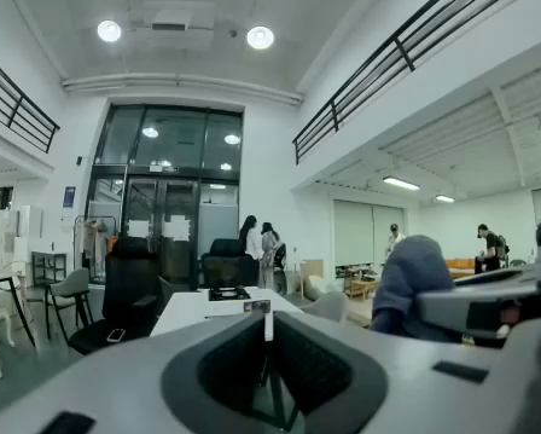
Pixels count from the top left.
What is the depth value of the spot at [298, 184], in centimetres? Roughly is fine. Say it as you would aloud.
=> three hundred ninety-six centimetres
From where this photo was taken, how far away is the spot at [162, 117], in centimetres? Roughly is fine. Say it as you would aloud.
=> three hundred eighty-four centimetres
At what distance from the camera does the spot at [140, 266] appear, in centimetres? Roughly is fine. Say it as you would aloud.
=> one hundred twenty-six centimetres
